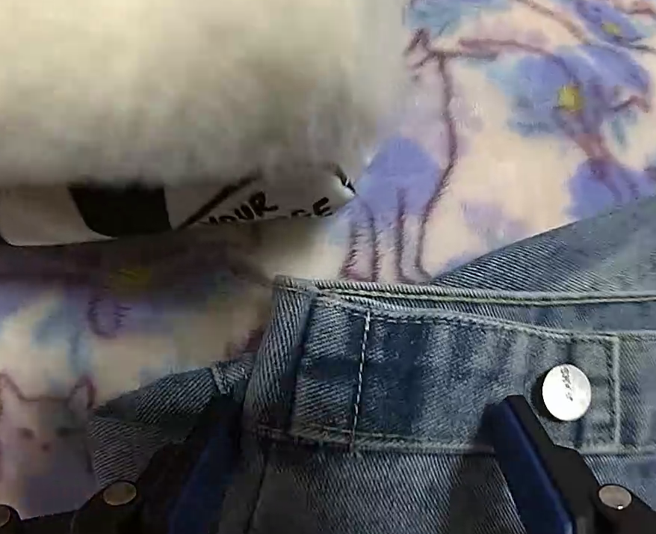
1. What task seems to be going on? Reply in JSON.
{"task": "handling or folding a denim garment"}
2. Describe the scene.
A blue denim garment with a round metal button lies on a soft, pale fabric printed with purple-blue flowers and outlined animals. A fluffy white item with a black-and-white printed edge sits at the upper left. Dark gripper fingers reach in from the bottom of the view.
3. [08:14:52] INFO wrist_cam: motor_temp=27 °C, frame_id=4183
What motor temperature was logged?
The logged motor temperature was 27 °C.
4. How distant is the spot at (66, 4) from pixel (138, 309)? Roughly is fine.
3 in
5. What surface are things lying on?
They are lying on a pale fabric printed with purple-blue flowers and animals.
